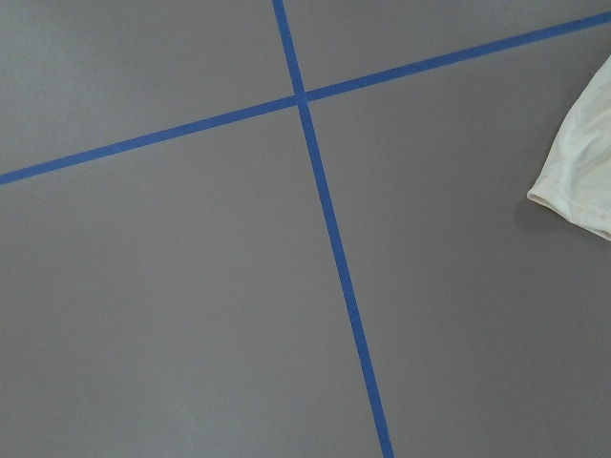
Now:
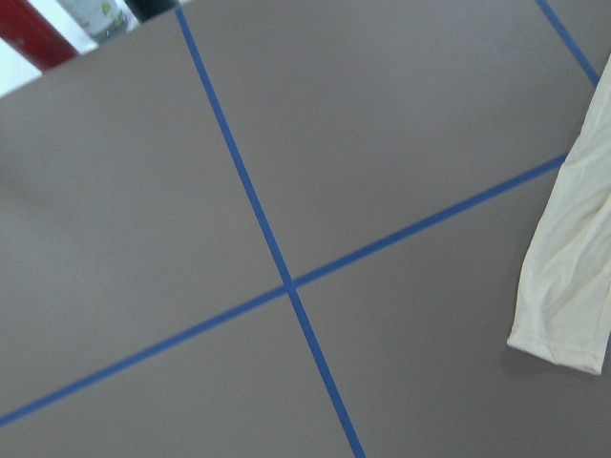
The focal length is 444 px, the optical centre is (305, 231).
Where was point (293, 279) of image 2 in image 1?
[306, 90]
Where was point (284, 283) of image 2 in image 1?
[295, 94]
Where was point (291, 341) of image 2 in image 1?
[294, 158]
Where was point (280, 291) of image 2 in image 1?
[289, 102]
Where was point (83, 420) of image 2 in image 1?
[53, 206]
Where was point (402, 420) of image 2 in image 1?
[398, 255]
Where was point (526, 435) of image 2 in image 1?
[522, 289]
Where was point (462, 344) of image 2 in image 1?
[479, 190]
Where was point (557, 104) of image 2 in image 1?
out of view
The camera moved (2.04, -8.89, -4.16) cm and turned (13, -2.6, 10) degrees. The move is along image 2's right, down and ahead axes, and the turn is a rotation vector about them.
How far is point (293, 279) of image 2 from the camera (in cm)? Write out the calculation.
In image 1: (306, 90)
Lens distortion: small
Corrected for the turn = (306, 90) rotated by (-13, 2.6, -10) degrees = (311, 195)
Parallax in y = 195 - 279 = -84 px
Pixels from centre = 195 - 231 = -36 px
Depth = (focal length × move down - pixels from centre × move ahead) / parallax = (444 × (-8.89) - (-36) × (-4.16)) / (-84) = (-3947.16 - 149.76) / (-84) = -4096.92 / (-84) = 48.8 cm
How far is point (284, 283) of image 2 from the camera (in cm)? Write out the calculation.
In image 1: (295, 94)
Lens distortion: small
Corrected for the turn = (295, 94) rotated by (-13, 2.6, -10) degrees = (301, 200)
Parallax in y = 200 - 283 = -83 px
Pixels from centre = 200 - 231 = -31 px
Depth = (focal length × move down - pixels from centre × move ahead) / parallax = (444 × (-8.89) - (-31) × (-4.16)) / (-83) = (-3947.16 - 128.96) / (-83) = -4076.12 / (-83) = 49.1 cm
